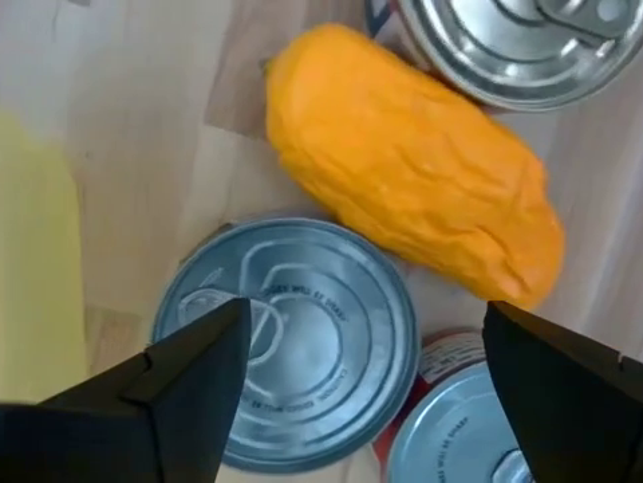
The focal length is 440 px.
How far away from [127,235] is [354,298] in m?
0.084

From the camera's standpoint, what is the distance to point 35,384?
0.159 meters

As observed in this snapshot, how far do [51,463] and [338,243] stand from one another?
0.107 meters

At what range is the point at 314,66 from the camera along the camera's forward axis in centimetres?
12.2

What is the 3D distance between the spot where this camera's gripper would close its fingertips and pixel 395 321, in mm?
38

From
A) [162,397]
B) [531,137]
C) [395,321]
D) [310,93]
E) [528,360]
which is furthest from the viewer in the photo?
[531,137]

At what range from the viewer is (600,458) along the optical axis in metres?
0.067

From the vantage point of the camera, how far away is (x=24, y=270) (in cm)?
15.3

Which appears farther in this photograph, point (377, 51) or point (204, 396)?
point (377, 51)

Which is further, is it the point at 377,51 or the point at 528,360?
the point at 377,51

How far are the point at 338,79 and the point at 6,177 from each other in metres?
0.117

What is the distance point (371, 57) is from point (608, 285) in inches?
5.87

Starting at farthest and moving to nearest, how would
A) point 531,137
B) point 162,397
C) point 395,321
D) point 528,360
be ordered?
point 531,137 > point 395,321 > point 528,360 > point 162,397

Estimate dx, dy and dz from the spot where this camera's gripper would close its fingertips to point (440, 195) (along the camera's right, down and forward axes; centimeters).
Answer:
(2.2, -3.2, 1.5)

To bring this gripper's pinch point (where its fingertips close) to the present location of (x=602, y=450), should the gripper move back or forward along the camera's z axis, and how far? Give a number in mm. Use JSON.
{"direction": "back", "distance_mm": 43}

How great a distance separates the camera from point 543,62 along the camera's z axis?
0.434 feet

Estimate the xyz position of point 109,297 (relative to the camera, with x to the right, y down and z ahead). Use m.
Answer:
(-0.078, 0.020, 0.159)

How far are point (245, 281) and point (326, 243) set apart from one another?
2.8 centimetres

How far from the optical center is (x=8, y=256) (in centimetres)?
15.2

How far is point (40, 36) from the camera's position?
0.475 ft

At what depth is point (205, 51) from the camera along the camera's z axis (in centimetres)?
15.3

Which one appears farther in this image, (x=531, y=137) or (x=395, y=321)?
(x=531, y=137)

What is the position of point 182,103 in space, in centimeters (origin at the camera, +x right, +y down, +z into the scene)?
(-4.9, -4.8, 15.4)

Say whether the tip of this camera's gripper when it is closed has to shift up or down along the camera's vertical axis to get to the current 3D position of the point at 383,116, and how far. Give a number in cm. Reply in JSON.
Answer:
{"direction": "up", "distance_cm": 5.4}

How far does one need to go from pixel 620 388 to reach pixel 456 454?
0.109m

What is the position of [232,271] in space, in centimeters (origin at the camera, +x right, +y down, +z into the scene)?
(-2.8, 0.9, 13.7)

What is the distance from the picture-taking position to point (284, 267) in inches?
5.49
